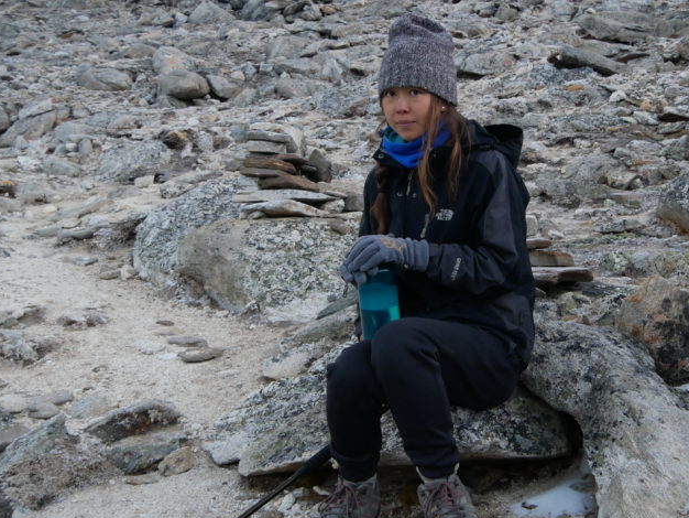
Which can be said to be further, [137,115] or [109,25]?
[109,25]

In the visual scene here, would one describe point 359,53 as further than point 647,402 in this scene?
Yes

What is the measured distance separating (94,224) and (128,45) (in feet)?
27.4

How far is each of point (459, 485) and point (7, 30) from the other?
1533 centimetres

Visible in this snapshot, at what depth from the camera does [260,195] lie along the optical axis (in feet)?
21.0

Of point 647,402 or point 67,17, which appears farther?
point 67,17

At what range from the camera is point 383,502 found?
3.00m

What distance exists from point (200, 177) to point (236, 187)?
1267mm

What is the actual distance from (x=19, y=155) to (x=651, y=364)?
788cm

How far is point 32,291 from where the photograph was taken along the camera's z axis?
5649mm

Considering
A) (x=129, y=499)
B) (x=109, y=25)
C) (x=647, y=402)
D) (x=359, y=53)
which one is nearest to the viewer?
(x=647, y=402)

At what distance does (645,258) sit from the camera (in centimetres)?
519

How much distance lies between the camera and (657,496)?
247 centimetres

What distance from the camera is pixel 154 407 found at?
394cm

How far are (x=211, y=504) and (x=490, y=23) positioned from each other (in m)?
11.9

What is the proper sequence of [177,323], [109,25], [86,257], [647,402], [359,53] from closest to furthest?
[647,402] < [177,323] < [86,257] < [359,53] < [109,25]

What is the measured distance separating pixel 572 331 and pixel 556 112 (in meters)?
6.50

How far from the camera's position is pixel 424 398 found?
2567 mm

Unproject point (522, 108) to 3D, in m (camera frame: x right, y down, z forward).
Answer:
(2.07, -1.75, 9.39)

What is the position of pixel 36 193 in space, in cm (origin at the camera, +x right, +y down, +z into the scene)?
(-287, -62, 799)

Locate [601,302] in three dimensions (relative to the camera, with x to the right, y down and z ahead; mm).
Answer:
(1256, 213, 3939)

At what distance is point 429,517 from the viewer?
265cm

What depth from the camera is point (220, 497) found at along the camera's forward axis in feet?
10.6
